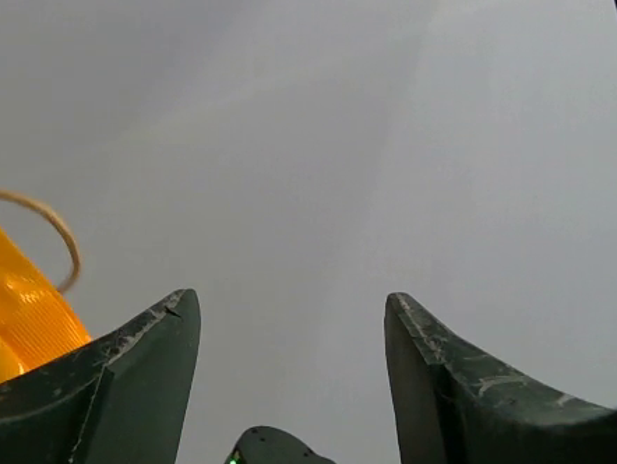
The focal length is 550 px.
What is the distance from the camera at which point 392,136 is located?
58.8cm

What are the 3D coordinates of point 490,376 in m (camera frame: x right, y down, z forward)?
(0.029, 0.023, 0.086)

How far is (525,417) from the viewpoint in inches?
2.41

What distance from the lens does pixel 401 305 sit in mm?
128

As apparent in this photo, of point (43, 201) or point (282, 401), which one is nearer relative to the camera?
point (43, 201)

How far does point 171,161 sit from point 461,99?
1.036 ft

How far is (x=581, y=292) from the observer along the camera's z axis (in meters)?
0.659

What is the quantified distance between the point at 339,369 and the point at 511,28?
0.419 meters

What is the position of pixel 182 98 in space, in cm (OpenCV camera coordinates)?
(-12.8, -13.5, 55.8)

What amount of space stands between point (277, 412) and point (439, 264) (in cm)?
24.9

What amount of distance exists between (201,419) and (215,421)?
0.016m

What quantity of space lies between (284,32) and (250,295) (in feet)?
0.901

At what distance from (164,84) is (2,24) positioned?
0.515 feet

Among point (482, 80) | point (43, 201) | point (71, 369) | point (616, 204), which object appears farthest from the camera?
point (616, 204)

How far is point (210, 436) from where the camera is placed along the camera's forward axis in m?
0.614

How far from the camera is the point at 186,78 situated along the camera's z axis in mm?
554

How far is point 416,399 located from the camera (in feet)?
0.327

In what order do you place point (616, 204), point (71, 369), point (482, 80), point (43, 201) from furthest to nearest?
point (616, 204), point (482, 80), point (43, 201), point (71, 369)

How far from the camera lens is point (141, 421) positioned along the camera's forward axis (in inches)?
3.94

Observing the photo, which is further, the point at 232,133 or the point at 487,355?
the point at 232,133

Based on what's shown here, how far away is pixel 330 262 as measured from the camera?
1.973 ft

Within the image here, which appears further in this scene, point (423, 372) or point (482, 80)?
point (482, 80)

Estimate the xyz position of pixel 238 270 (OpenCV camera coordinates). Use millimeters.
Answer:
(-76, 41, 588)
